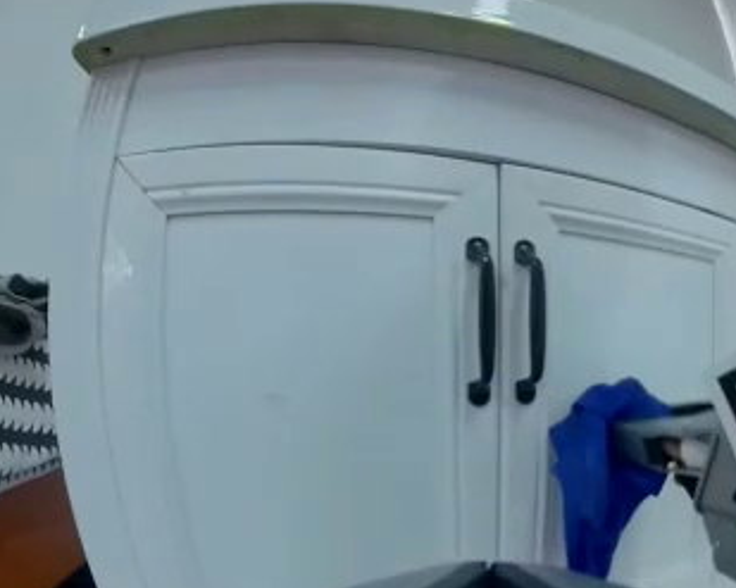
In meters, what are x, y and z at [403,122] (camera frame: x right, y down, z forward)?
(0.022, -0.128, 0.269)

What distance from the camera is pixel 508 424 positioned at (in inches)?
9.34

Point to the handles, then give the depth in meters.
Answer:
(537, 320), 0.227 meters

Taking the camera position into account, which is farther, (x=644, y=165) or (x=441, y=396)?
(x=644, y=165)

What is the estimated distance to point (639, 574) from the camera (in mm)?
212

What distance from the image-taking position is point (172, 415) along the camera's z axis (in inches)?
9.54

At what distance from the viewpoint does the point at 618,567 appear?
0.215 metres

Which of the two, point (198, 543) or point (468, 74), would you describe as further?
point (468, 74)

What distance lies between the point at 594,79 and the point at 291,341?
12.98 inches

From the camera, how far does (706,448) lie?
4.83 inches

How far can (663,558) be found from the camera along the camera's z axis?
0.214 meters

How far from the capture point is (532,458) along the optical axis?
233mm

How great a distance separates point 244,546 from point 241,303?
175mm

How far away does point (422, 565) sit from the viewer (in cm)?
22.4

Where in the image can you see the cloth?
[596, 479]

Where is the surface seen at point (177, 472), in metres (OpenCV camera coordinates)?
(-0.143, 0.117, 0.236)

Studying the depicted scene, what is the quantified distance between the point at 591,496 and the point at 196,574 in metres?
0.309

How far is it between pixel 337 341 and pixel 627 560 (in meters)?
0.338
